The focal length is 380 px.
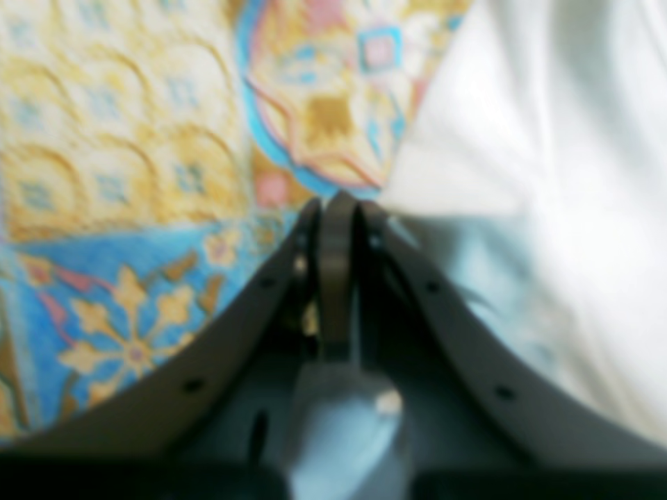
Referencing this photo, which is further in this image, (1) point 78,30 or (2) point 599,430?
(1) point 78,30

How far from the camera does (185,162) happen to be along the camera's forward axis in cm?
12.4

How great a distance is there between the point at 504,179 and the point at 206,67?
0.096m

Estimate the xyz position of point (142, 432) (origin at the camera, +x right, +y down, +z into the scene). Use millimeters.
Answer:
(-24, 23, 48)

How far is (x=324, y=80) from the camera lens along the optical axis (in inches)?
4.46

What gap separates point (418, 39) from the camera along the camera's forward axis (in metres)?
0.108

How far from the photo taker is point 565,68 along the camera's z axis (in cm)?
10.3

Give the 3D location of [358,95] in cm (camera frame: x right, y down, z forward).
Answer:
(0.7, -4.6, 11.3)

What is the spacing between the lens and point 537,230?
110 millimetres

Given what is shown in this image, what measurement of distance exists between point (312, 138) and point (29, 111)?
0.096 meters

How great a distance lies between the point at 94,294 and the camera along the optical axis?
5.36 inches

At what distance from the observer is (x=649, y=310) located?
0.108m

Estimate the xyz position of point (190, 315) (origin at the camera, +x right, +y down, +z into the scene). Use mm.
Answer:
(-49, 22, 132)

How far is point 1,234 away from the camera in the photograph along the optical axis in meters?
0.138

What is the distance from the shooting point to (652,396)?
0.367 ft

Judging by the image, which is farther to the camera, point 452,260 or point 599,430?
point 452,260

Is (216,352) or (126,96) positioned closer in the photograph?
(216,352)

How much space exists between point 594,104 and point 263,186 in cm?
9.9

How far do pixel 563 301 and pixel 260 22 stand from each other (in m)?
0.123

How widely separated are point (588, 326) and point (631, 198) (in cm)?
3.9

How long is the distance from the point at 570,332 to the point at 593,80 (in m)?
0.073
